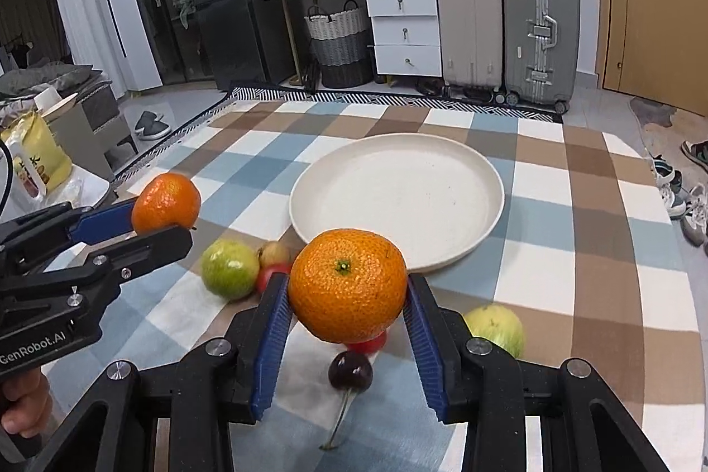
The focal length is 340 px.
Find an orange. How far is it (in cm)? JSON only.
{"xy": [347, 285], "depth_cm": 10.1}
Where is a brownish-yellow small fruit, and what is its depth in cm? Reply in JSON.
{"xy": [273, 254], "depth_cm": 26.6}
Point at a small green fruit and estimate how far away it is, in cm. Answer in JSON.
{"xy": [229, 265], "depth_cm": 23.8}
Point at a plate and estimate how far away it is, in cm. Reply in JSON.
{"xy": [425, 191], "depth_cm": 33.2}
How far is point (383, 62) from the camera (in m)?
1.654
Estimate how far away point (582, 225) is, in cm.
26.4
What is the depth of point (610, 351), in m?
0.168
